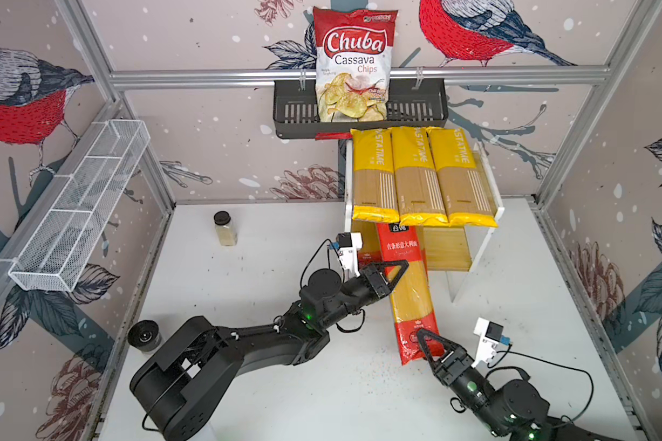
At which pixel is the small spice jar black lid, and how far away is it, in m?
(227, 234), 1.089 m
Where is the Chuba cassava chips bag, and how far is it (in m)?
(347, 93), 0.891 m
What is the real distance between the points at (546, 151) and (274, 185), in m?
0.821
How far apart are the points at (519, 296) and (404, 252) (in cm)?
43.1
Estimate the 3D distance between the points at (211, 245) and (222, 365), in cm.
71.0
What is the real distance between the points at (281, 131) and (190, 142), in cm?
33.7
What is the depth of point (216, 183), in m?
1.231
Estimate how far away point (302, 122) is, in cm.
94.6
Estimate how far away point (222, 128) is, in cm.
109.1
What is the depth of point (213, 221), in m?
1.059
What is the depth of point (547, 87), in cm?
100.3
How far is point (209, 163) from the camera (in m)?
1.181
